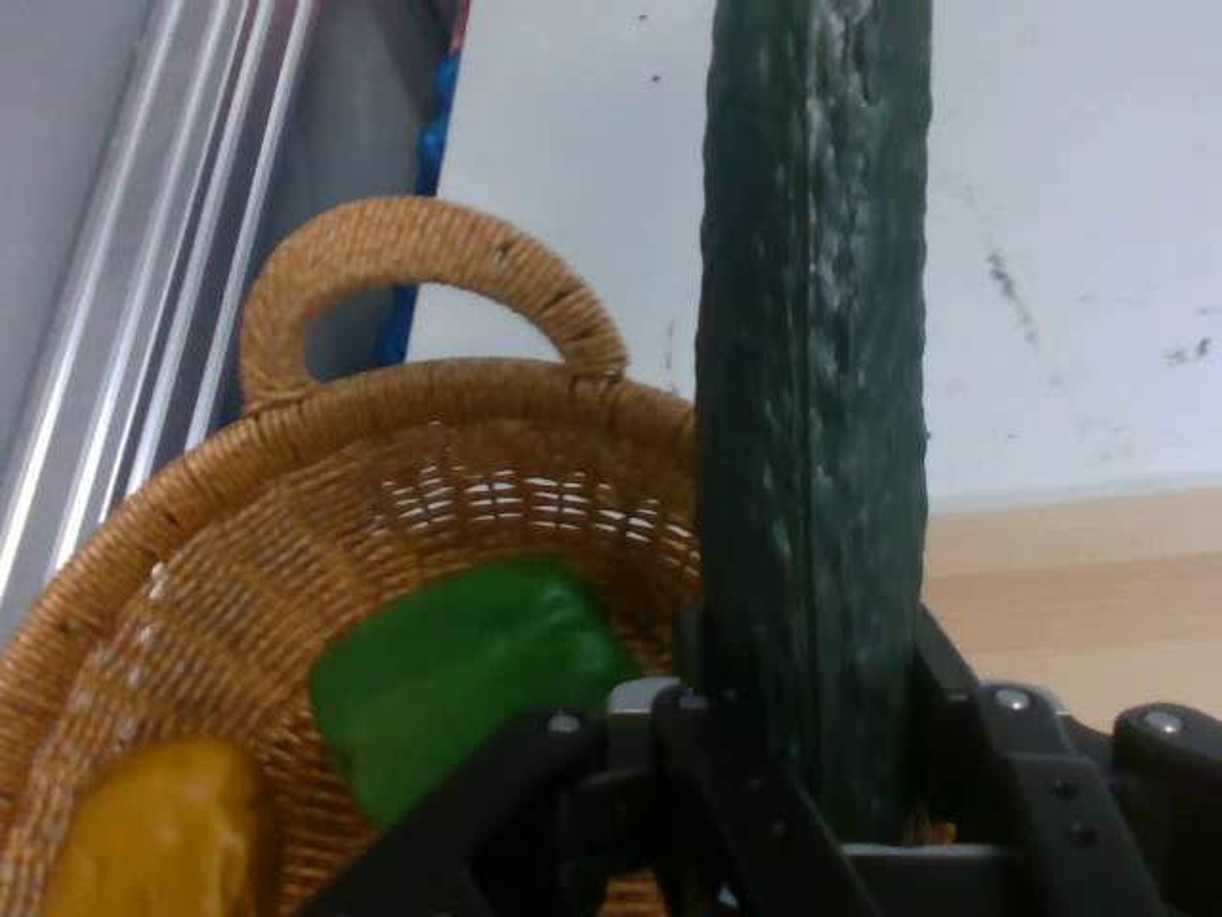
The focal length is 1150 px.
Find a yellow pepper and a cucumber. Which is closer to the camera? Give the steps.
Yellow pepper: pixel (161, 843), depth ≈ 29.8 cm
Cucumber: pixel (810, 423), depth ≈ 14.4 cm
Comparison: 14.4 < 29.8
Closer: cucumber
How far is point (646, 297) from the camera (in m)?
0.42
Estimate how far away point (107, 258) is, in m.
0.47
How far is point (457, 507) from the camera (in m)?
0.35
